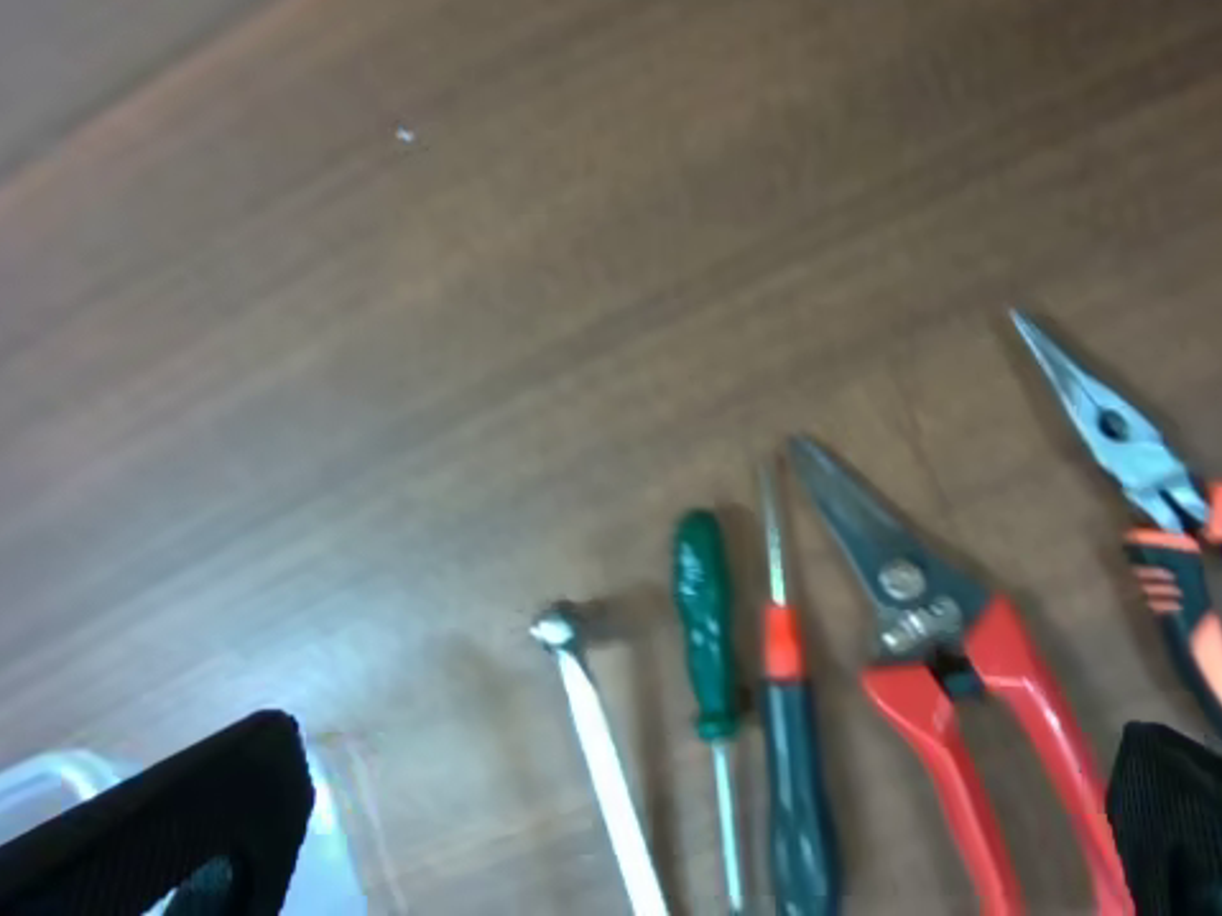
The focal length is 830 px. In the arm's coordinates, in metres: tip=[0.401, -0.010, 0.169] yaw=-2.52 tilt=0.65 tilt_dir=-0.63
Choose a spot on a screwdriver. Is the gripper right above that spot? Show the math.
Screwdriver: pixel (700, 547)
Going straight down, the gripper lands at: (839, 663)
Error right in the picture ≈ -0.043 m
Error up in the picture ≈ 0.037 m
Picture right, in the arm's axes = (cos(yaw), sin(yaw)) = (cos(-2.52), sin(-2.52)) = (-0.813, -0.582)
Picture up, in the arm's axes = (-sin(yaw), cos(yaw)) = (0.582, -0.813)
Move = error right × picture right + error up × picture up = -0.043 × (-0.813, -0.582) + 0.037 × (0.582, -0.813) = (0.056, -0.005) m
Goal = tip + move = (0.401, -0.010) + (0.056, -0.005) = (0.457, -0.015) m
Length of the move = √(0.056² + (-0.005)²) = 0.056 m
Lined up (within 0.02 m)? 0.056 ≥ 0.02, so no
